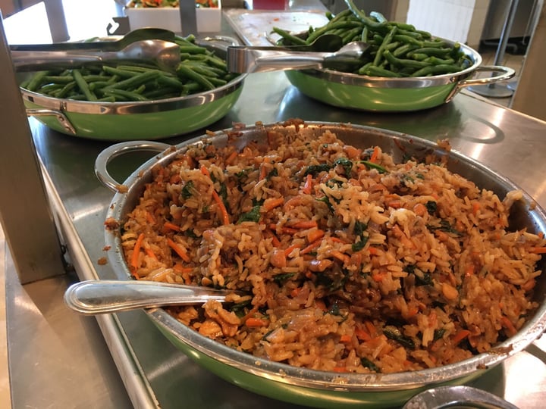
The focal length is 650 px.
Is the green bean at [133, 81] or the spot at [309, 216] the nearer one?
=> spot at [309, 216]
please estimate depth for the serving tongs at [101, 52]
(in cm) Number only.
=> 97.3
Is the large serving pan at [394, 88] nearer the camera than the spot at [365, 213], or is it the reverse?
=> spot at [365, 213]
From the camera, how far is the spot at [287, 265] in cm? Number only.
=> 62.5
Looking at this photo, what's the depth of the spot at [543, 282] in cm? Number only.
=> 63.8
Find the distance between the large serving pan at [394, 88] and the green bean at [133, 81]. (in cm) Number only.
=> 38.3
